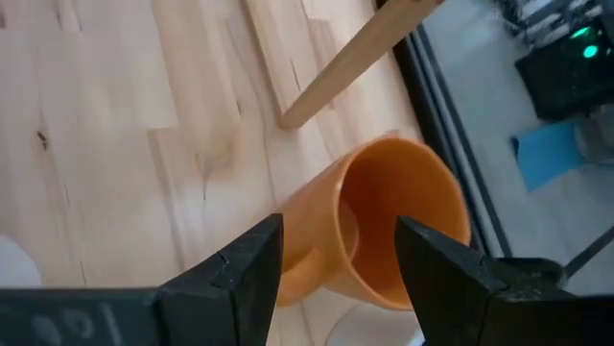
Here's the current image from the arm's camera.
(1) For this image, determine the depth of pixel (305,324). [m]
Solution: It's 0.228 meters away.
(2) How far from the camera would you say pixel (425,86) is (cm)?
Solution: Looks like 32.0 centimeters.
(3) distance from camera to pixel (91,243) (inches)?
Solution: About 7.2 inches from the camera.
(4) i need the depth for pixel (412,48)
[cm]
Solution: It's 32.1 centimeters away.
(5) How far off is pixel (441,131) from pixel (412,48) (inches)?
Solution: approx 3.6 inches
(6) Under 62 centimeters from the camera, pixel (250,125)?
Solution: Yes
